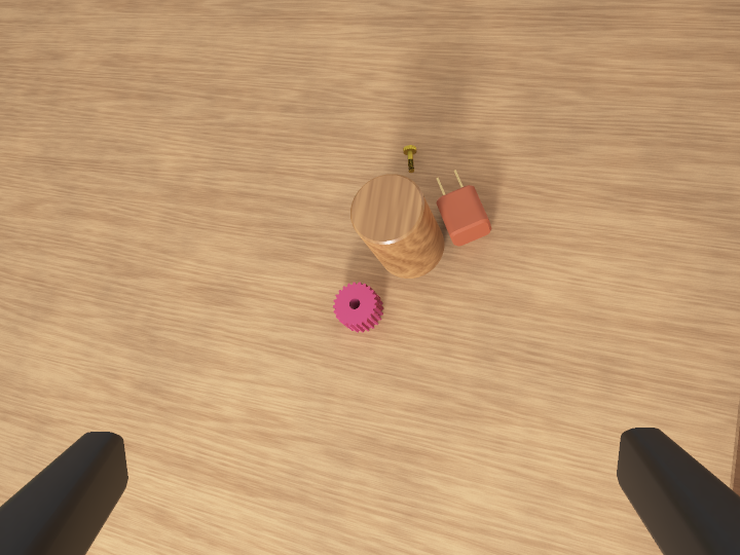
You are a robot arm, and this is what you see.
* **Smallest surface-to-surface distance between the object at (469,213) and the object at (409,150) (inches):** 0.9
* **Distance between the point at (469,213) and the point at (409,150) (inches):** 3.0
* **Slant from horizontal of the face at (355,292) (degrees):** 0
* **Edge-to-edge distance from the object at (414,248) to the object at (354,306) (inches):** 0.7
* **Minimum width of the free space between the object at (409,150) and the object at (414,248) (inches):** 1.3
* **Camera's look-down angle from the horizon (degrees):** 65
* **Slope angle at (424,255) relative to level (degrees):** 90
